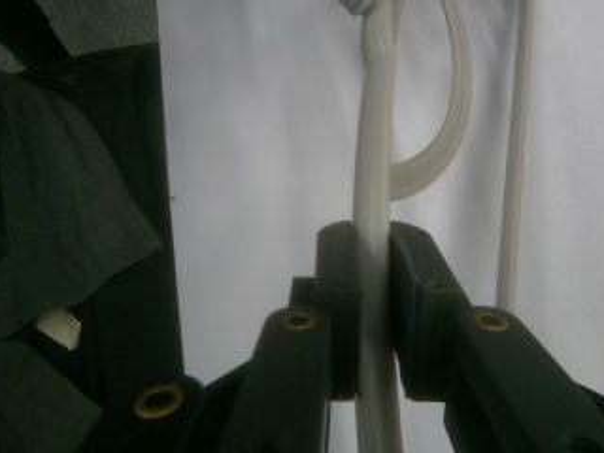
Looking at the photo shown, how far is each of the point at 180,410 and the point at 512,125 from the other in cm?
21.6

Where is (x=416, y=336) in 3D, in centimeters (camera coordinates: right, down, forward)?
(2.1, 2.0, 7.2)

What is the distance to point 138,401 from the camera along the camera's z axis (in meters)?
0.060

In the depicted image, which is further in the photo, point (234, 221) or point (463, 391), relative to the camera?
point (234, 221)

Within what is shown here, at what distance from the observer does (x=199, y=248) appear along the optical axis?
0.723 ft

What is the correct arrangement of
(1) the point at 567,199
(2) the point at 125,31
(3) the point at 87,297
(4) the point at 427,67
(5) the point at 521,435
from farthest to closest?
(2) the point at 125,31
(3) the point at 87,297
(4) the point at 427,67
(1) the point at 567,199
(5) the point at 521,435

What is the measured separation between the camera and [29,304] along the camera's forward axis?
28.6cm

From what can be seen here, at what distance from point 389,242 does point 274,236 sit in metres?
0.130

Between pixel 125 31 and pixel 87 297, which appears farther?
pixel 125 31

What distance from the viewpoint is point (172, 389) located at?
6.2cm

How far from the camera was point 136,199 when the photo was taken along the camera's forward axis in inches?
12.36

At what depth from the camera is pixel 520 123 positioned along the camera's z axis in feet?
0.693

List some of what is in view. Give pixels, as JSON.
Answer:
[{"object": "hook", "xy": [436, 142]}]

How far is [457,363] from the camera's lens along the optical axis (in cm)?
6.5

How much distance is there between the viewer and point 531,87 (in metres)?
0.216

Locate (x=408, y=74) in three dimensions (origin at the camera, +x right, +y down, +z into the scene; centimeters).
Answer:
(6.1, -8.6, 22.9)

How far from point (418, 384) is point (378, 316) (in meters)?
0.016

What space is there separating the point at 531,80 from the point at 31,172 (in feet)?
1.102
